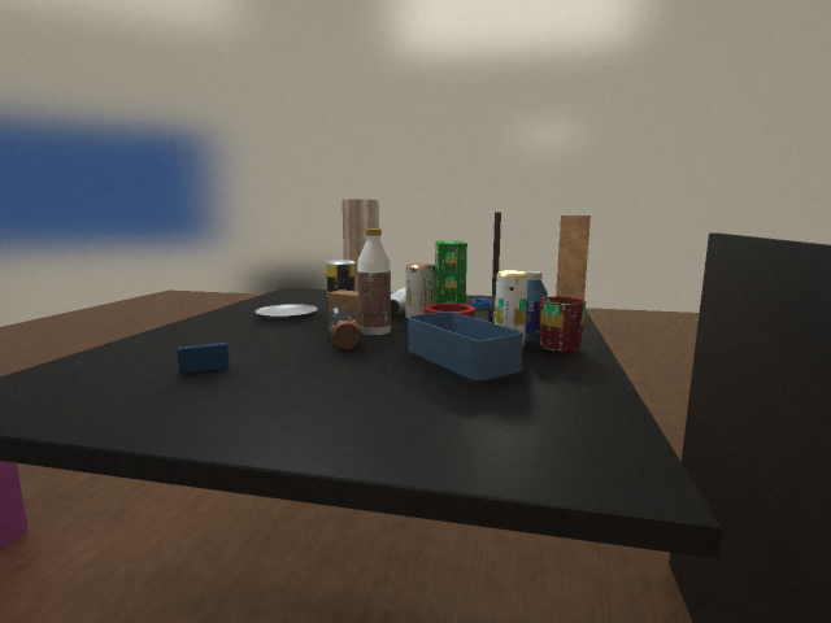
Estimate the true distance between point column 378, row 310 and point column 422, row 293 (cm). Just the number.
14.8
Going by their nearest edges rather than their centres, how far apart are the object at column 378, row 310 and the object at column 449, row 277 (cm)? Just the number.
11.7
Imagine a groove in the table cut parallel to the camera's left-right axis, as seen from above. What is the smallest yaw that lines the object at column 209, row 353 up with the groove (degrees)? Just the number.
27
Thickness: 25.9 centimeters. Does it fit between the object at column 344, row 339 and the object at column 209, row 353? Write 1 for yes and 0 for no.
0
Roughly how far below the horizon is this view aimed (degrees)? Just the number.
11
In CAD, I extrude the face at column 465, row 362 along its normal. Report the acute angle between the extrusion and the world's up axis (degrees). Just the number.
90
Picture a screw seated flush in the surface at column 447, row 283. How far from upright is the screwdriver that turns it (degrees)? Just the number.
90
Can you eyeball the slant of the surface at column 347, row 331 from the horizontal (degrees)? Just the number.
89
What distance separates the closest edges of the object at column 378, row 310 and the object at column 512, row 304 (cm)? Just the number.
21.6
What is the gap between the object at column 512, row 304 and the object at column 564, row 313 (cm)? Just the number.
2.8
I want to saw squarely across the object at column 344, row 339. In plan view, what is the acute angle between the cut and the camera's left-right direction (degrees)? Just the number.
13
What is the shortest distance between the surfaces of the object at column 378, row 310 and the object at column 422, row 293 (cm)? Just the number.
8.7
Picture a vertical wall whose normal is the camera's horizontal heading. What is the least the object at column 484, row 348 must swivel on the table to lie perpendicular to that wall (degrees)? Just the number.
33
